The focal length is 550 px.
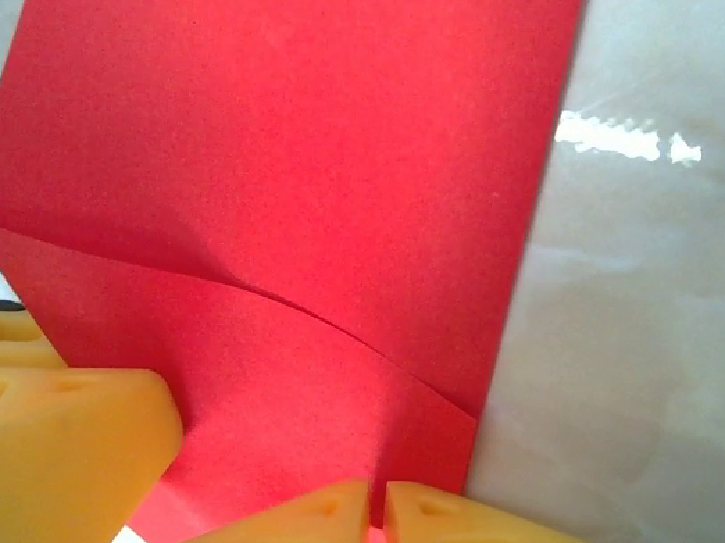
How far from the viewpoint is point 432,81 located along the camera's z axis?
0.068m

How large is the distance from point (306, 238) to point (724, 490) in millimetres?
64

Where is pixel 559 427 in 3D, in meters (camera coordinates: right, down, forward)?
(0.025, 0.020, 0.069)

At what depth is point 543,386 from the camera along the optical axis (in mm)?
69

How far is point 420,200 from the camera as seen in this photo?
0.073 m

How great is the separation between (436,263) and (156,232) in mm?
54

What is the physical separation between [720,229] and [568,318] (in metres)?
0.019

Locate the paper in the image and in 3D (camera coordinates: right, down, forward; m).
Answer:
[282, 153], at (-0.012, -0.018, 0.085)

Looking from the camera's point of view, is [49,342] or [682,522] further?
[49,342]

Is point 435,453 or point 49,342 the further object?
point 49,342

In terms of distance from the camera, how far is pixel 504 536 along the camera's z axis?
0.220 ft

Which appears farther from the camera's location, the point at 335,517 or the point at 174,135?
the point at 174,135

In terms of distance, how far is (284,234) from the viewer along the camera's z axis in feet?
0.288

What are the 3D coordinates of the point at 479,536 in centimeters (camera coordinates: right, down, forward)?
(1.5, 3.4, 6.7)

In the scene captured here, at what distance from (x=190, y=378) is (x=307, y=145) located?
0.051 metres

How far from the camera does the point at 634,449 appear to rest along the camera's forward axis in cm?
6.4

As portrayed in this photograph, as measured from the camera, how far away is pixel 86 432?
0.085 m

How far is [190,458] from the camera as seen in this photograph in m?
0.111
